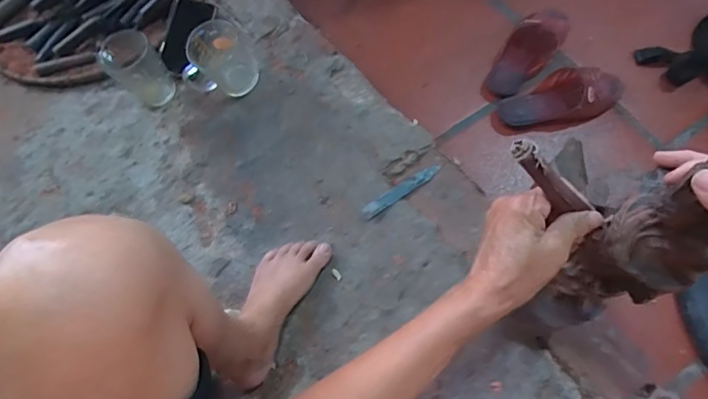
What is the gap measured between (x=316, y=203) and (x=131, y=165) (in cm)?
31.5

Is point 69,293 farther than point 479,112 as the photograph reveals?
No

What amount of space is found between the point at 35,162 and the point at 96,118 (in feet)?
0.39

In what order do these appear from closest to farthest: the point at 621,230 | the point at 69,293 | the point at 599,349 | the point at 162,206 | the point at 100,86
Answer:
the point at 69,293 < the point at 621,230 < the point at 599,349 < the point at 162,206 < the point at 100,86

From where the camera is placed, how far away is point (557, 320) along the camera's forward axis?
492 millimetres

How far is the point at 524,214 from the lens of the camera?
347 millimetres

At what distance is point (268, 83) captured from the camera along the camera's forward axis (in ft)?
2.48

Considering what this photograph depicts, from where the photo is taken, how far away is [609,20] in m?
0.85

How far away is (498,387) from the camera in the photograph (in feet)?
1.95

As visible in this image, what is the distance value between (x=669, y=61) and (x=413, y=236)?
57.5cm

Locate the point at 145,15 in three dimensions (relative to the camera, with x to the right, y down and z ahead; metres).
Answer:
(-0.375, -0.330, 0.800)

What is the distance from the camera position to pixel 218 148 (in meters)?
0.73

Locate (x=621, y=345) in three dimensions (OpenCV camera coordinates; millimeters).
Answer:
(359, 196, 611)

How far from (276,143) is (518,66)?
17.89 inches

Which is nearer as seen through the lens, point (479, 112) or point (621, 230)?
point (621, 230)

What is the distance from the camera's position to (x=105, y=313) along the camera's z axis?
0.22 metres

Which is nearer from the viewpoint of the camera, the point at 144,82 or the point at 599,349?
the point at 599,349

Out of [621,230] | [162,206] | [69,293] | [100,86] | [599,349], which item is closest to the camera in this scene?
[69,293]

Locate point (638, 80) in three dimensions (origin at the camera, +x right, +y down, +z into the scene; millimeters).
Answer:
(511, -214, 820)

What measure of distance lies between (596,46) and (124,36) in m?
0.81

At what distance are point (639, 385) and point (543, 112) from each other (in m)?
0.44

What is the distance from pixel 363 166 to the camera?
69.3 cm

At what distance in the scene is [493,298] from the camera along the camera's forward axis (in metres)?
0.34
